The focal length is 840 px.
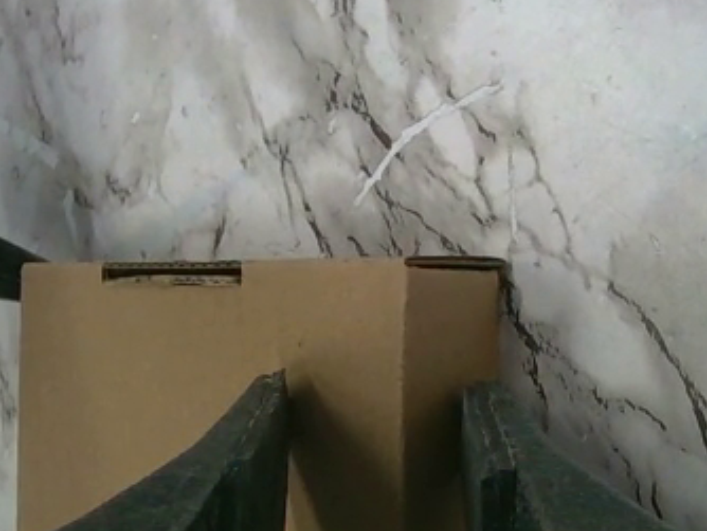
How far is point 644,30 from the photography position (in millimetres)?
138

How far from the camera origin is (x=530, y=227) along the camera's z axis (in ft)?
0.50

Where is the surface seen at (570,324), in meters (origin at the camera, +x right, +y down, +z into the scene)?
(0.039, 0.011, 0.146)

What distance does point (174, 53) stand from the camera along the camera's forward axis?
0.23 m

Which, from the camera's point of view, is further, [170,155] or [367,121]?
[170,155]

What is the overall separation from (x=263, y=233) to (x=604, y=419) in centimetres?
9.7

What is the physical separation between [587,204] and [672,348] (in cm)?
2.9

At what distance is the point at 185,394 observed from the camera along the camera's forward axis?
0.570 ft

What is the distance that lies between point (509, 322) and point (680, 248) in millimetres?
36

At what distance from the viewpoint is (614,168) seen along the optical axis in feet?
0.47

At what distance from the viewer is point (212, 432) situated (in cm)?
11.5

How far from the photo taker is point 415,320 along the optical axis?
136 mm

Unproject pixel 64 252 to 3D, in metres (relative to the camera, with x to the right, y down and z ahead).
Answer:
(-0.091, -0.004, 0.271)

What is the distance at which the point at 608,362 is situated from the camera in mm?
141

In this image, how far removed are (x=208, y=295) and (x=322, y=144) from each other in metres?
0.05

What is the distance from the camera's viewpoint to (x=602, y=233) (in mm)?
143

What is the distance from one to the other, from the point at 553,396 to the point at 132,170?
0.485 ft

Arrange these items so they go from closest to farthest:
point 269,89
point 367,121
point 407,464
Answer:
1. point 407,464
2. point 367,121
3. point 269,89

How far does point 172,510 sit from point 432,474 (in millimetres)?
60

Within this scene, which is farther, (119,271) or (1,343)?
(1,343)

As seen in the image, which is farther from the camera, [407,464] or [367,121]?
[367,121]

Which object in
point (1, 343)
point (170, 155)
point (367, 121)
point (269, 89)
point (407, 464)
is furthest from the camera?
point (1, 343)

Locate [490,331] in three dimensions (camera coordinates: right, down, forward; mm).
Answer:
(25, 12, 152)
